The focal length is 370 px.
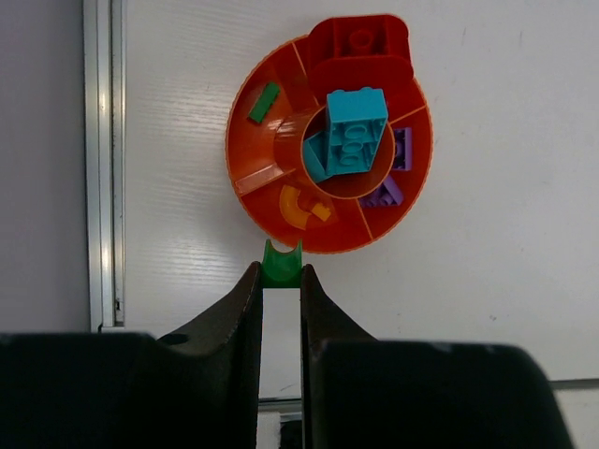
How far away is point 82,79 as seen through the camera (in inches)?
12.31

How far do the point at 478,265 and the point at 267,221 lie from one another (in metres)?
0.260

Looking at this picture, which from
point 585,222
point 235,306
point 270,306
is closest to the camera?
point 235,306

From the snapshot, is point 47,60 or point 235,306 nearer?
point 235,306

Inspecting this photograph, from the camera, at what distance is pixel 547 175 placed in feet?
1.301

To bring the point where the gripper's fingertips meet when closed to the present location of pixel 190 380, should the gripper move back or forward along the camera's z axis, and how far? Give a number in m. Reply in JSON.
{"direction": "back", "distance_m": 0.101}

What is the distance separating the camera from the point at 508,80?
1.208 feet

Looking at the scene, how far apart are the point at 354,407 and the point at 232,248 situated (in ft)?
1.038

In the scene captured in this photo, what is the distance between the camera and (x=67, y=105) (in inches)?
11.67

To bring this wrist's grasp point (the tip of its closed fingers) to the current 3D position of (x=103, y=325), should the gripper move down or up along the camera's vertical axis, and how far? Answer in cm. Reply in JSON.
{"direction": "down", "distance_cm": 7.4}

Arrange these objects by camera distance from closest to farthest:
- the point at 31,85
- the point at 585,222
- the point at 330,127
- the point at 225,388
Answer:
the point at 225,388, the point at 330,127, the point at 31,85, the point at 585,222

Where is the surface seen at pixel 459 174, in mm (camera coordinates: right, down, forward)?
(165, -54, 374)

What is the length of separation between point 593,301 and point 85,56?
60.1 cm

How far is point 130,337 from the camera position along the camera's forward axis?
3.7cm

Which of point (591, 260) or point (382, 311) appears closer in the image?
point (382, 311)

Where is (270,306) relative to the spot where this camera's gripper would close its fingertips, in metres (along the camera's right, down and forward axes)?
(-0.022, 0.060, 0.208)

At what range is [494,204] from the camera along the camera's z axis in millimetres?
389

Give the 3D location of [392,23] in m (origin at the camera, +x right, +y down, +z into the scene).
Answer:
(0.056, -0.119, 0.213)

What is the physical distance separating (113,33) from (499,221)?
16.20 inches

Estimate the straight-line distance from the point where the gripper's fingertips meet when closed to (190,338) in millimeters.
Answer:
76

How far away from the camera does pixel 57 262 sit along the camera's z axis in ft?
0.979

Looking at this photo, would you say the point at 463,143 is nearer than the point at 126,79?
No

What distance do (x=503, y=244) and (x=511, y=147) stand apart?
0.105 m

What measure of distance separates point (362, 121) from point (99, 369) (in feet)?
0.642

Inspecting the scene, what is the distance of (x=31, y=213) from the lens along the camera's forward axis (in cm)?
25.4

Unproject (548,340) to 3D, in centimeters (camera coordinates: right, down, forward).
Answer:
(30.2, 13.8, 43.6)

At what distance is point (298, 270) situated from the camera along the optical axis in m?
0.149
